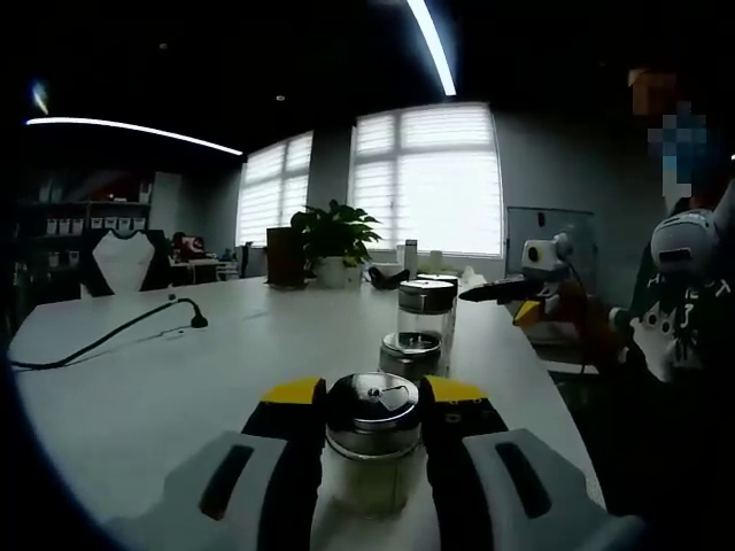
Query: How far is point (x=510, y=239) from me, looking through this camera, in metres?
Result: 1.868
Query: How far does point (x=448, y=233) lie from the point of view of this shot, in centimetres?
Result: 232.8
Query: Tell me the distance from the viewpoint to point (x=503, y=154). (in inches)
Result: 77.5
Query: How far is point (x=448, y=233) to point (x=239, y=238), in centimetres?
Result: 340.1
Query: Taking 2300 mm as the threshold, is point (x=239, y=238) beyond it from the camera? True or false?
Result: true
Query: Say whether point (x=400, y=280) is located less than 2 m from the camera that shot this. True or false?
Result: true
